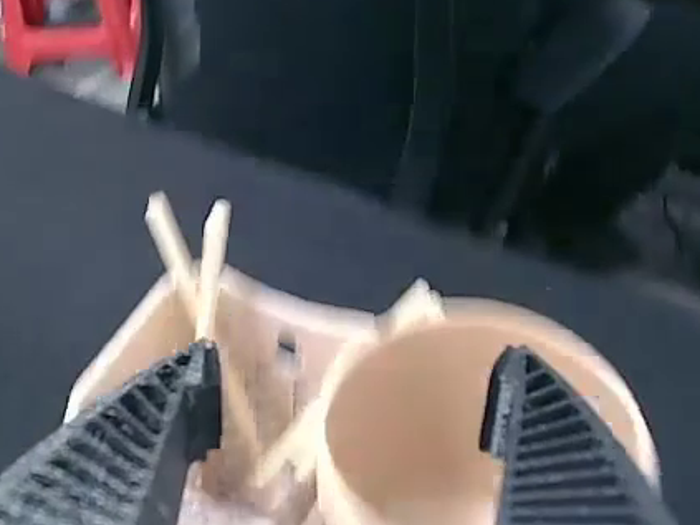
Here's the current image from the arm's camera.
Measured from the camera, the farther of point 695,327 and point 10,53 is point 10,53.
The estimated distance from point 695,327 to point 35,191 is 39.3 centimetres.
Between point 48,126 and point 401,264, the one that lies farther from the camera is point 48,126.
